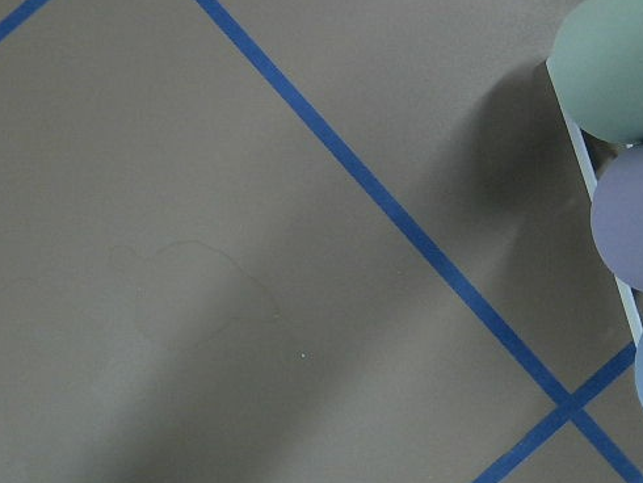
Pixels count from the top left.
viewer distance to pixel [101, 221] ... 38 cm.
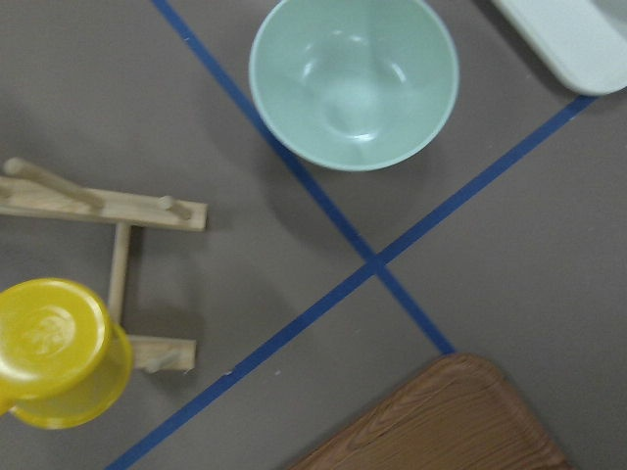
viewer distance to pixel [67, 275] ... 34 cm.
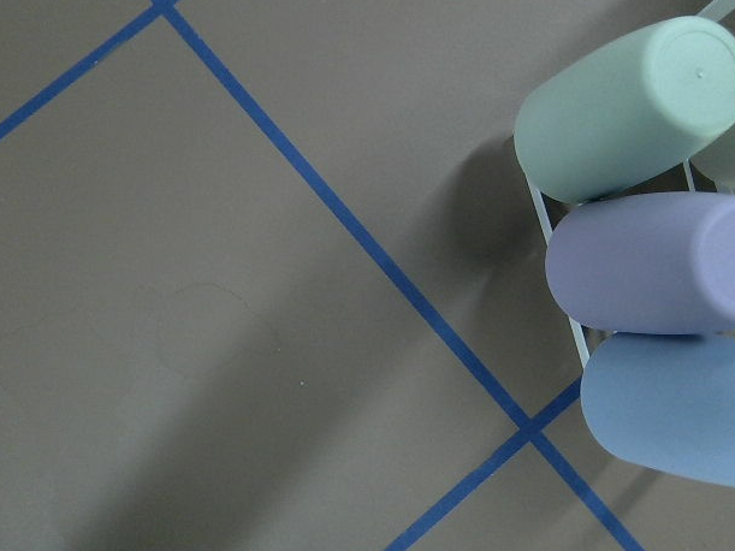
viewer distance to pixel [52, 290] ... 39 cm.
